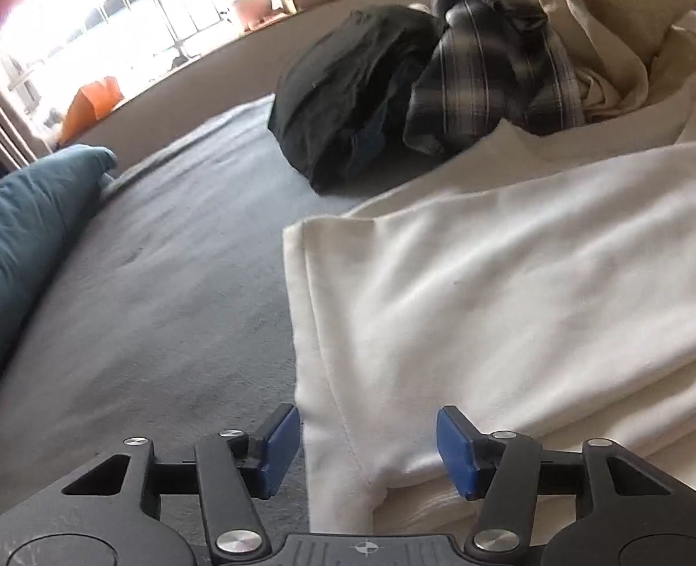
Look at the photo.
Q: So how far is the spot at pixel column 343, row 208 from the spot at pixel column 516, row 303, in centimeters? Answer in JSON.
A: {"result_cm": 18.2}
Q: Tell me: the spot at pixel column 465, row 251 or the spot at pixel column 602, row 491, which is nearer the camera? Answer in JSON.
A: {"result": "spot at pixel column 602, row 491"}
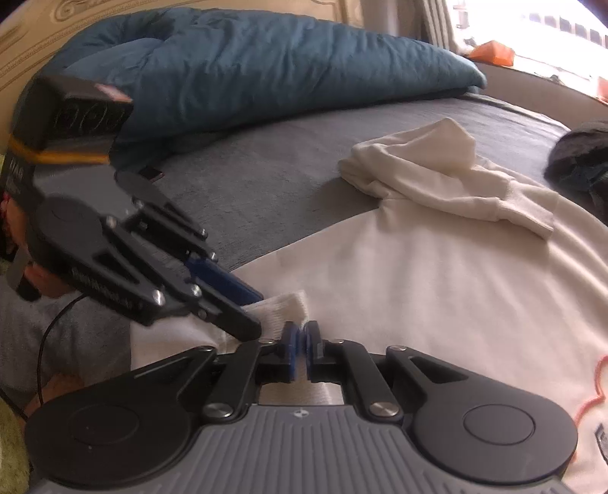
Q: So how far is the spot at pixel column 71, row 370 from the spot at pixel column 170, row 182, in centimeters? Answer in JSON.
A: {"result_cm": 31.1}
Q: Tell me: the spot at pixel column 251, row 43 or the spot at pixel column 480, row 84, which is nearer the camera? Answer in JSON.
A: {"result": "spot at pixel column 251, row 43"}
